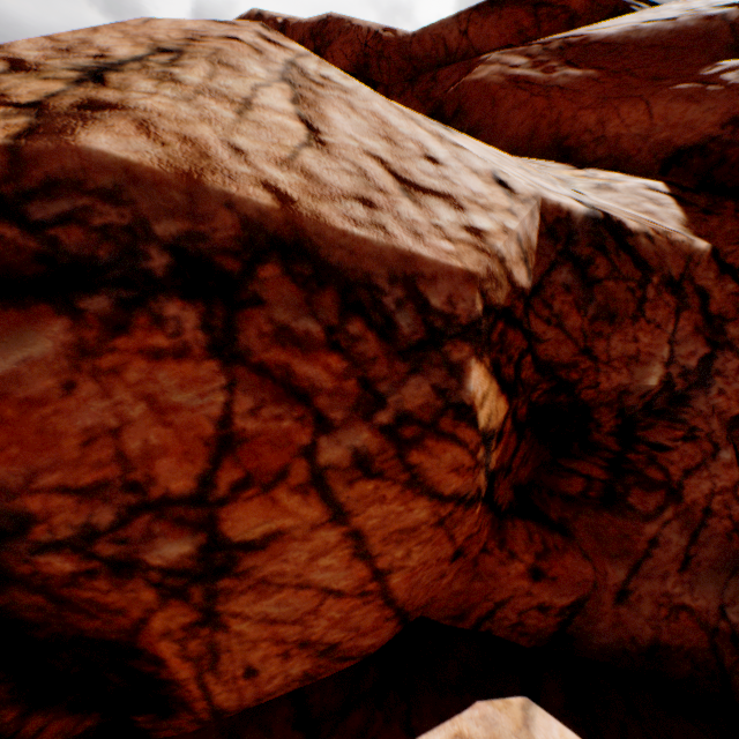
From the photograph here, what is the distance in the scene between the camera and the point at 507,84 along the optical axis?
31.7ft

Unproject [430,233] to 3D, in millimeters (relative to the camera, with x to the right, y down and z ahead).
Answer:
(554, -1239, 3375)

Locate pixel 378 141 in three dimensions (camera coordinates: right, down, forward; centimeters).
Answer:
(9, -242, 393)

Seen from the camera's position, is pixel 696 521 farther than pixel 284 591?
Yes

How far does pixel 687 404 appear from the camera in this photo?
4.85 metres

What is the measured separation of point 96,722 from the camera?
325cm

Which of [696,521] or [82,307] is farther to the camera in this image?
[696,521]

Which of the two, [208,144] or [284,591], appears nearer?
[208,144]

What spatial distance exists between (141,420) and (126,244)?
3.98 feet

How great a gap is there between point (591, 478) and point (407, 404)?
3.49m

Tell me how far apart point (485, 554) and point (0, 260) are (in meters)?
5.00

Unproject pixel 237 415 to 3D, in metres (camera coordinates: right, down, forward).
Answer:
(-0.99, 0.34, 2.76)

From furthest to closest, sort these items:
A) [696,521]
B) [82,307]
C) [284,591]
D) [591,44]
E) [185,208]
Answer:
[591,44] → [696,521] → [284,591] → [185,208] → [82,307]

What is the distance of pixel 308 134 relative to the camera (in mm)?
3510

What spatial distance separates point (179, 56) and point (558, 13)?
13.7 metres

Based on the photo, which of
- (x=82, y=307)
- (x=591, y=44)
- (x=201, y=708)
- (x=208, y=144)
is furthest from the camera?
(x=591, y=44)

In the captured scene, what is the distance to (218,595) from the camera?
2.93m

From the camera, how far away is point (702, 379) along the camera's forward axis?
16.1ft

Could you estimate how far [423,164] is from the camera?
156 inches

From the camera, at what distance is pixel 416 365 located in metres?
3.15

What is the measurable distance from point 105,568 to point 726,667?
667 centimetres

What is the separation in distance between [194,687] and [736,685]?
601 cm

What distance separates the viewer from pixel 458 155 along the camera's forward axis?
14.2ft
